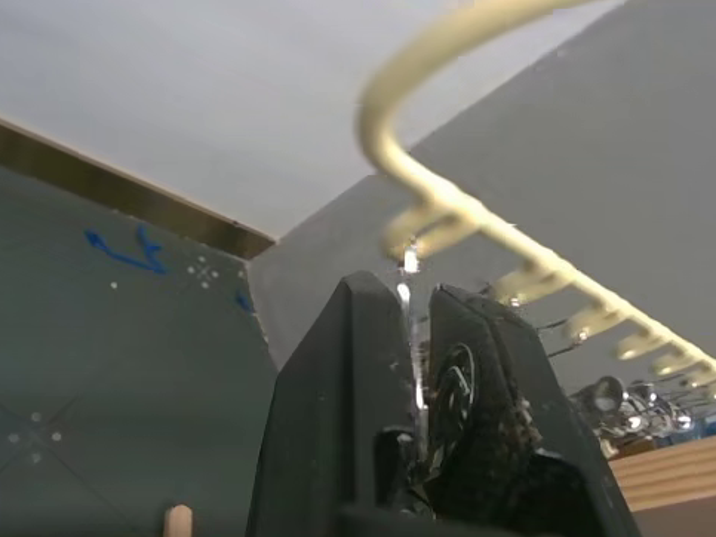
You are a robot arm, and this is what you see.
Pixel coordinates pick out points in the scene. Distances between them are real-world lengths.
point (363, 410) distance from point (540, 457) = 19 mm.
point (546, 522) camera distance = 62 mm.
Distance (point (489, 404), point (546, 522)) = 14 mm.
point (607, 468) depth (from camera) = 64 mm.
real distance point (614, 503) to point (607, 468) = 5 mm.
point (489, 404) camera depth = 69 mm.
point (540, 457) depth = 61 mm.
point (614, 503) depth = 60 mm.
